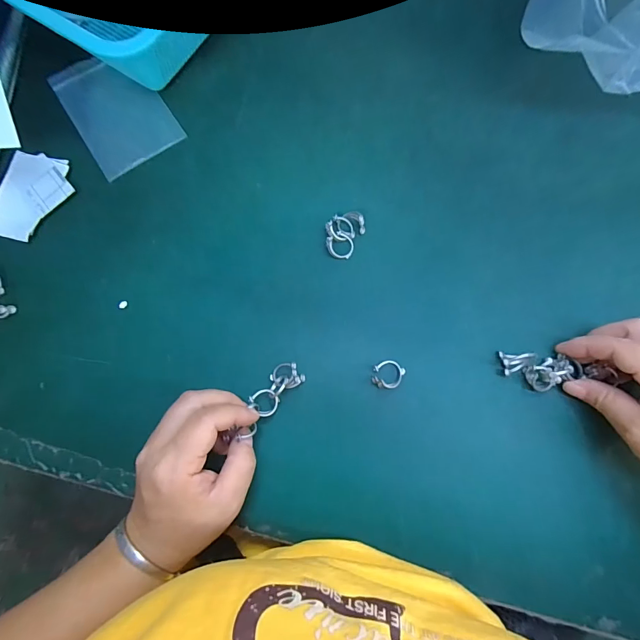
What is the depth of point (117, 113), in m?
0.344
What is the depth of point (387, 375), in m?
0.294
